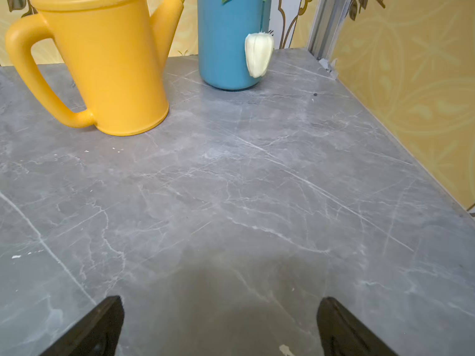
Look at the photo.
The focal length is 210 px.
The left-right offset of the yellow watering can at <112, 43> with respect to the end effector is 3.6in left.
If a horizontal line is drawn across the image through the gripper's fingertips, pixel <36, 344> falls below it.
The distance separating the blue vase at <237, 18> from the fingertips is 10.8in.
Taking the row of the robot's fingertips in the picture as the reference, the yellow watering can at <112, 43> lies above it.
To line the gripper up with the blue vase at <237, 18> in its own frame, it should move 1.0in right and 5.6in up.
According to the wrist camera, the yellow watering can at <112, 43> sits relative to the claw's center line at 4.4in up.
